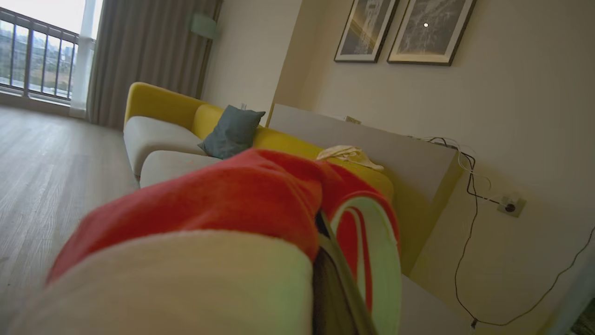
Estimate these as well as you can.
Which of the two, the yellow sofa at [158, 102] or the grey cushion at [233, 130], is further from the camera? yellow sofa
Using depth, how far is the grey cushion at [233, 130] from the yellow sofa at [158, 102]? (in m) 1.32
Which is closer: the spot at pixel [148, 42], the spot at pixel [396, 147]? spot at pixel [396, 147]
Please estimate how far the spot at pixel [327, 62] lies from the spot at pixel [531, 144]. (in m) 1.49
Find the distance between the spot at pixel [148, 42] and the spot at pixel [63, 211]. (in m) 2.51
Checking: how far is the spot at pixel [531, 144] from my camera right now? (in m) 1.01
